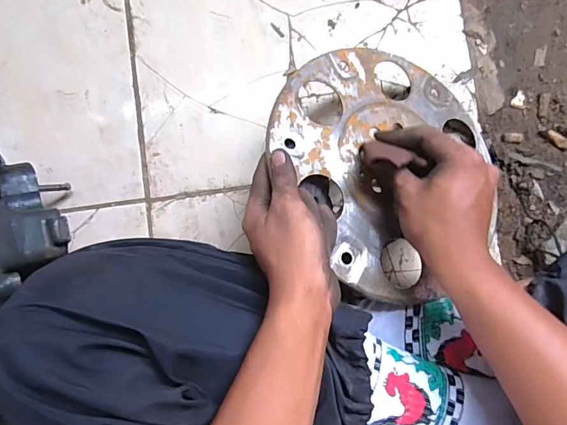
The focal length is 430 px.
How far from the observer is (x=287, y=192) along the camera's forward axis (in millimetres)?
346

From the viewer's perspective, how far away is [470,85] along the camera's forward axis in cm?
51.0

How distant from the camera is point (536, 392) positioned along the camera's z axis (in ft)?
0.980

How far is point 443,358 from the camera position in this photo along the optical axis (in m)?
0.399

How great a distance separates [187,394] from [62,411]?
77 mm

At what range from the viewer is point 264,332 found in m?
0.309

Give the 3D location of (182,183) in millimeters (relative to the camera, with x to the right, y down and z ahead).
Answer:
(-122, -35, 527)

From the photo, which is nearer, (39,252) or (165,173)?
(39,252)

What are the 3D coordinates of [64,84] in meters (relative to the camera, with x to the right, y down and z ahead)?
(-0.270, -0.157, 0.541)

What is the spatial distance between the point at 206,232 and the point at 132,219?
0.298ft

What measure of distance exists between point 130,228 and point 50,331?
0.827 feet

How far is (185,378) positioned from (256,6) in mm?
437

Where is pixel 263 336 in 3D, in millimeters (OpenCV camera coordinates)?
(-14, 88, 307)

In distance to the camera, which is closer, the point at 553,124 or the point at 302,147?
the point at 302,147

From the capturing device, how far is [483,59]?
51.0 centimetres

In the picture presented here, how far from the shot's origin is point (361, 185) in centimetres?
40.8

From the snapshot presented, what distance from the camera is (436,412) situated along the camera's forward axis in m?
0.365

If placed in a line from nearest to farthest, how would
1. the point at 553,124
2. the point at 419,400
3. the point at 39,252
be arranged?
1. the point at 419,400
2. the point at 39,252
3. the point at 553,124

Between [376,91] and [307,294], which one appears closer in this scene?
[307,294]

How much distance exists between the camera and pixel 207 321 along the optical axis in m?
0.315

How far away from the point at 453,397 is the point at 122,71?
508 mm

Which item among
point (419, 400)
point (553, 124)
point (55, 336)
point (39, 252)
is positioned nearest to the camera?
point (55, 336)

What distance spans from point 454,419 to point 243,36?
0.469 m
